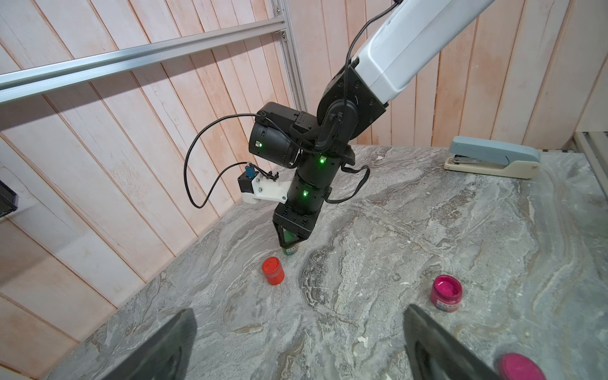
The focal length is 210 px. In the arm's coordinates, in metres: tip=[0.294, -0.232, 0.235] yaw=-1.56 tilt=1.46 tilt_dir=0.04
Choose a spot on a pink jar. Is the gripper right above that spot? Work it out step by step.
Pink jar: at (446, 293)
Going straight down, the gripper lands: below the picture
Offset right in the picture ≈ 0.142 m
Offset up in the picture ≈ 0.113 m
Picture right, in the arm's axes = (cos(yaw), sin(yaw)) = (cos(-1.56), sin(-1.56)) = (0.011, -1.000)
Picture up, in the arm's axes = (-sin(yaw), cos(yaw)) = (1.000, 0.011)
Move = offset right · picture right + offset up · picture up = 0.142 · (0.011, -1.000) + 0.113 · (1.000, 0.011) = (0.115, -0.141) m
Goal = tip + move = (0.294, -0.232) + (0.115, -0.141) = (0.409, -0.373) m
Length of the move = √(0.115² + (-0.141)²) = 0.182 m
Lined up (within 0.02 m)? 0.182 ≥ 0.02, so no
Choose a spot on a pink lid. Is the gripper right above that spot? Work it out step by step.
Pink lid: at (516, 367)
Going straight down, the gripper lands: below the picture
Offset right in the picture ≈ 0.169 m
Offset up in the picture ≈ 0.038 m
Picture right, in the arm's axes = (cos(yaw), sin(yaw)) = (cos(-1.56), sin(-1.56)) = (0.011, -1.000)
Picture up, in the arm's axes = (-sin(yaw), cos(yaw)) = (1.000, 0.011)
Move = offset right · picture right + offset up · picture up = 0.169 · (0.011, -1.000) + 0.038 · (1.000, 0.011) = (0.040, -0.169) m
Goal = tip + move = (0.294, -0.232) + (0.040, -0.169) = (0.334, -0.401) m
Length of the move = √(0.040² + (-0.169)²) = 0.174 m
Lined up (within 0.02 m)? 0.174 ≥ 0.02, so no
